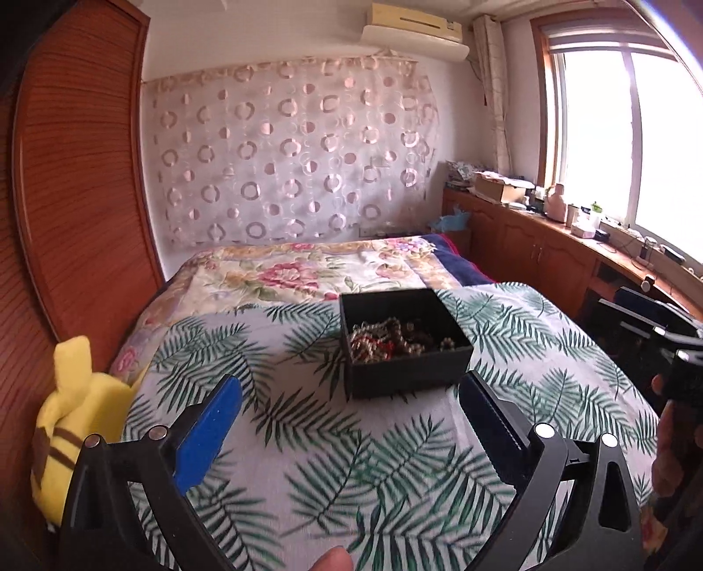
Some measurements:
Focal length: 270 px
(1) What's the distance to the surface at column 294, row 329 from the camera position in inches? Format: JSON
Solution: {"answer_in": 14.7}
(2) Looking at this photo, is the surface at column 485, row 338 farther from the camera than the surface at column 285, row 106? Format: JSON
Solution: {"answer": false}
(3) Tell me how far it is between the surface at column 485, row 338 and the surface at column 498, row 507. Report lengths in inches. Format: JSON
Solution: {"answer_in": 9.3}
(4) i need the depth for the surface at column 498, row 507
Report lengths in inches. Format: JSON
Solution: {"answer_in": 5.9}
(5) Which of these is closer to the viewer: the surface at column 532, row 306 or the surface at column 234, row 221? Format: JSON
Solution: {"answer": "surface at column 532, row 306"}
